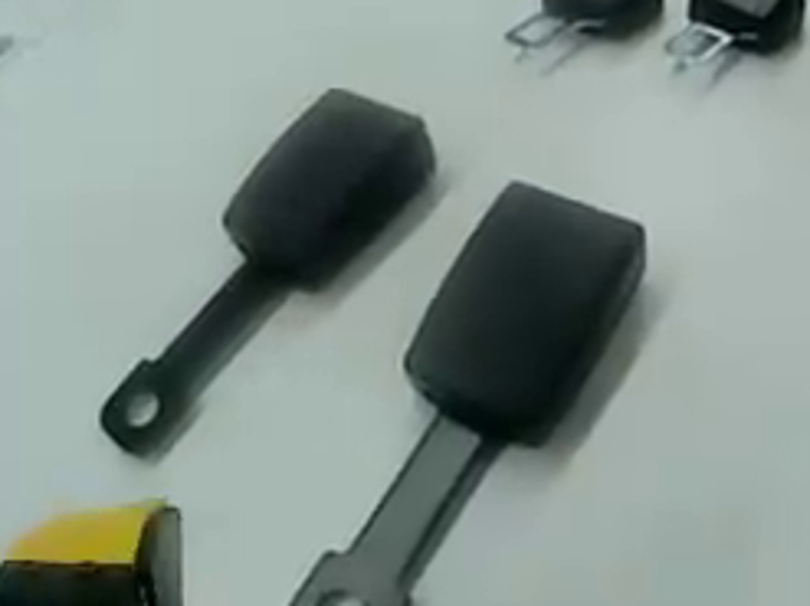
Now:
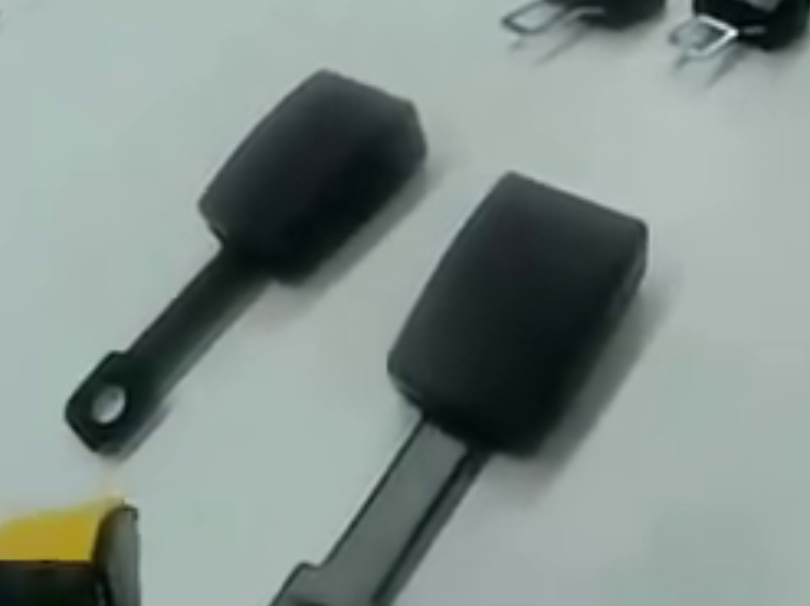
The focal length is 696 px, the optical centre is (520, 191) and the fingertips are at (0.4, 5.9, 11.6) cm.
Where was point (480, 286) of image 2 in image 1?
[489, 289]
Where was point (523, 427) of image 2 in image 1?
[533, 419]
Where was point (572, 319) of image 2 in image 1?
[576, 317]
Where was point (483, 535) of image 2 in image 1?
[498, 522]
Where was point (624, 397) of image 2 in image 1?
[628, 389]
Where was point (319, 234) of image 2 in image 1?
[337, 244]
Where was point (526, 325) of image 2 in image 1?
[533, 324]
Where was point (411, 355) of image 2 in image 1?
[426, 355]
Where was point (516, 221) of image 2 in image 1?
[521, 227]
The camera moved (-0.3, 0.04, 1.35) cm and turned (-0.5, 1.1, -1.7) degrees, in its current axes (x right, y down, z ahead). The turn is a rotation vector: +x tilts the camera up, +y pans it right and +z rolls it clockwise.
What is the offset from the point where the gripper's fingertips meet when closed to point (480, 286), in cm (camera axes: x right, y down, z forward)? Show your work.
Match in image 1: (489, 289)
Lens distortion: small
Without the rotation = (489, 289) rotated by (0.5, -1.1, 1.7) degrees = (473, 282)
Parallax in x = 473 − 480 = -7 px, too small to triangulate
Depth ≈ 18.3 cm
Right of the camera = (x − centre x) × depth / focal length = (480 − 520) × 18.3 / 696 = -1.1 cm
Down from the camera = (y − centre y) × depth / focal length = (286 − 191) × 18.3 / 696 = 2.5 cm
Offset = (right, down, depth) − fingertips = (-1.1, 2.5, 18.3) − (0.4, 5.9, 11.6) = (-1.5, -3.4, 6.7) cm
Between the fingers? no
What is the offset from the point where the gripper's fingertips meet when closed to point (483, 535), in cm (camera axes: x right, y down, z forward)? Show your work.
Match in image 1: (498, 522)
Lens distortion: too large to triangulate
Depth ≈ 16.2 cm
Right of the camera ≈ -0.9 cm
Down from the camera ≈ 8.8 cm
Offset = (right, down, depth) − fingertips = (-0.9, 8.8, 16.2) − (0.4, 5.9, 11.6) = (-1.3, 2.9, 4.6) cm
Between the fingers? no
